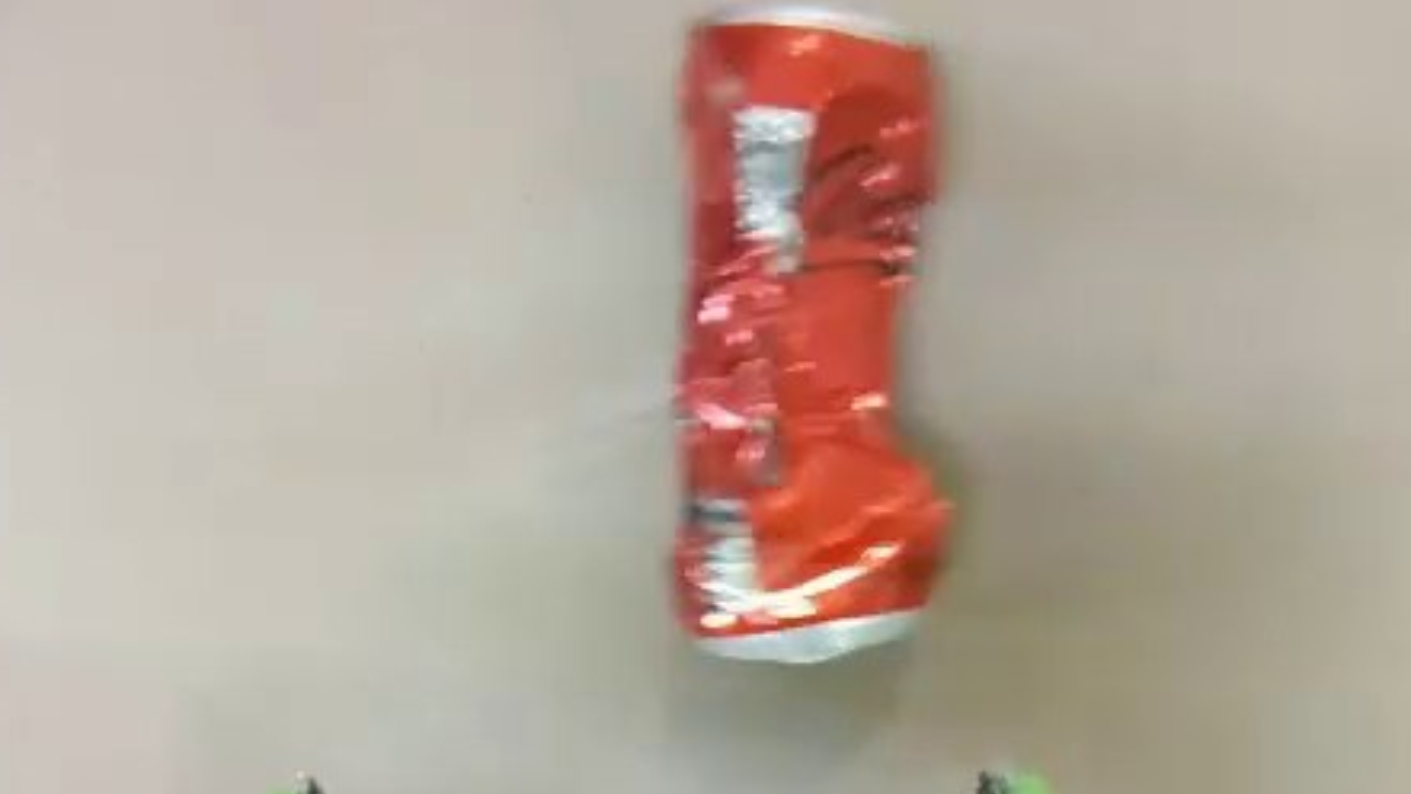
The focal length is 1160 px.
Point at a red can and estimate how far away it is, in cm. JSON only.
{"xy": [811, 520], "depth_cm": 22.4}
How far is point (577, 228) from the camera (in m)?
0.262
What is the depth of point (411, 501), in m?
0.280
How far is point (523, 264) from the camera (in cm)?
26.6
